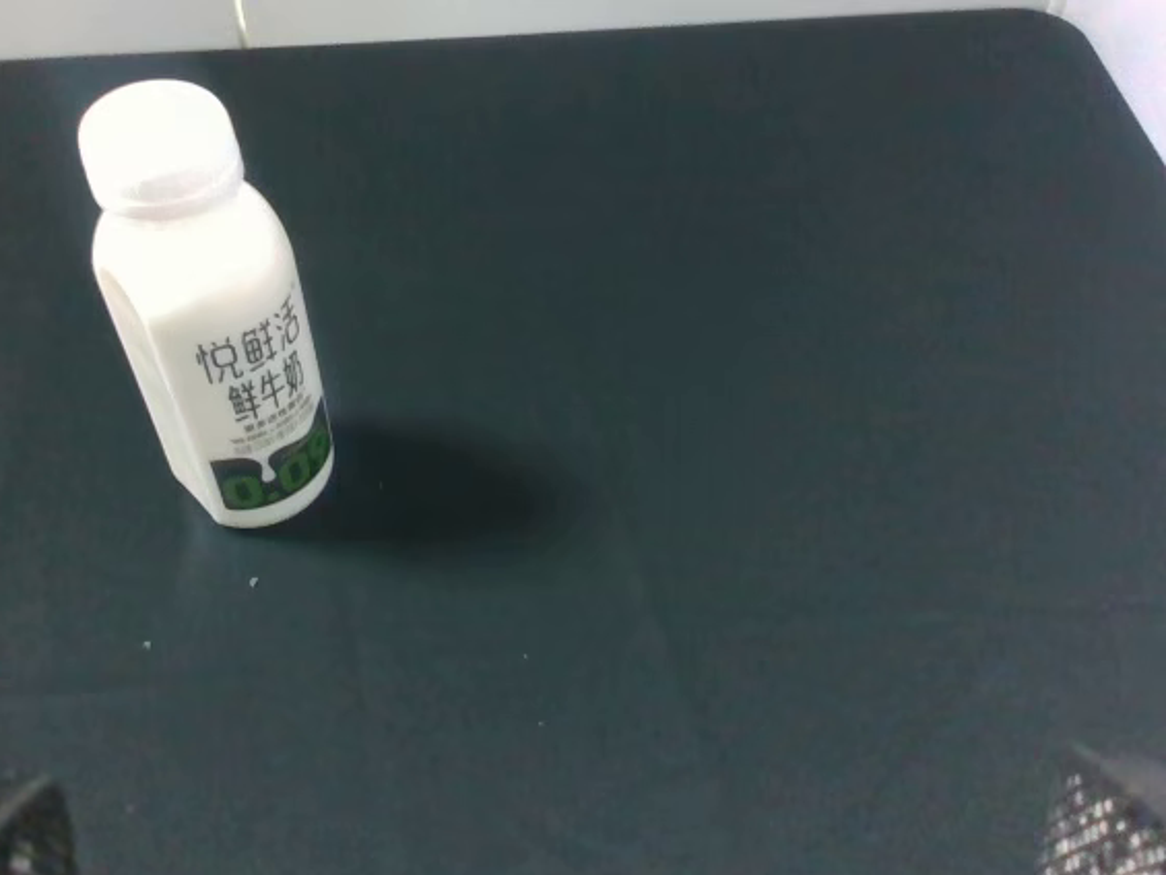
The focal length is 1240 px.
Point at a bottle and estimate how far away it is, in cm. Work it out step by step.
Location: (197, 273)
Edge pixels: (120, 336), (295, 266)
Span in pixels = sqrt((295 - 120)^2 + (336 - 266)^2) = 188 px
True span ≈ 5.8 cm
Distance = focal length * true span / span in pixels = 1240 * 5.8 / 188 = 38.3 cm
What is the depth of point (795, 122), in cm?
60.6
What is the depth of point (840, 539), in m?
0.449
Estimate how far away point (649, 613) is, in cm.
43.0
